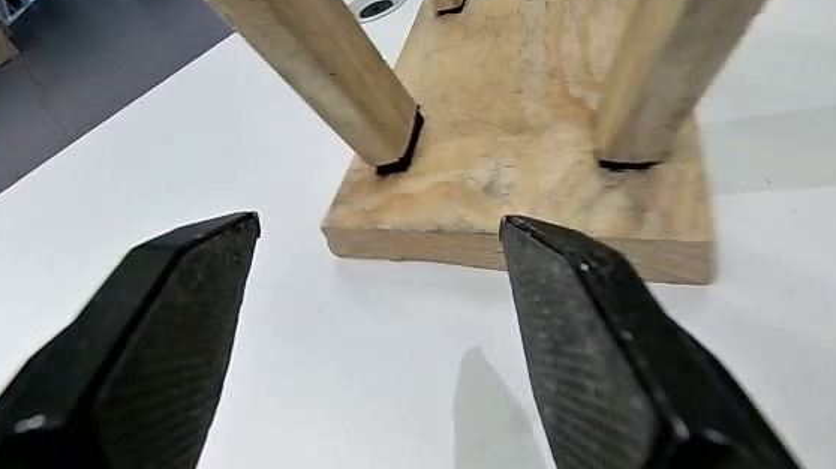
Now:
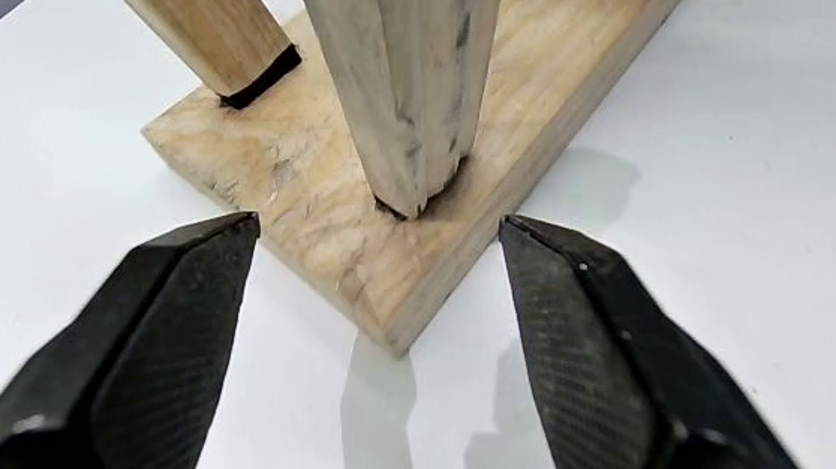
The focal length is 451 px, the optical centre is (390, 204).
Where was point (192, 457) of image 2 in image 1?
on the gripper
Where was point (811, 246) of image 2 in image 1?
[800, 259]
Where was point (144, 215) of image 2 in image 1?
[288, 155]
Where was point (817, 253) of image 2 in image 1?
[803, 266]
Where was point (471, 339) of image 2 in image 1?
[458, 270]
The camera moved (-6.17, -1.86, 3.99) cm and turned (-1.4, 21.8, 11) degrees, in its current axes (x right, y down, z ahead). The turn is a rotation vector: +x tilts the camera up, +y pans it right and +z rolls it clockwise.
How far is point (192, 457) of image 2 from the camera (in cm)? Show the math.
Same point in image 1: it moves with the camera, so can't triangulate
Depth by eye ≈ 7.2 cm
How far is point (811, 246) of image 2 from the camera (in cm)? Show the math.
Same point in image 1: (800, 259)
Lens distortion: small
With the camera's turn undone = (800, 259) rotated by (1.4, -21.8, -11) degrees = (560, 189)
Parallax in x = 560 - 811 = -251 px
Pixels from centre = 560 - 390 = 170 px
Depth = (focal length * move right - pixels from centre * move ahead) / parallax = (451 * (-6.17) - 170 * 3.99) / (-251) = (-2782.67 - 678.3) / (-251) = -3460.97 / (-251) = 13.8 cm
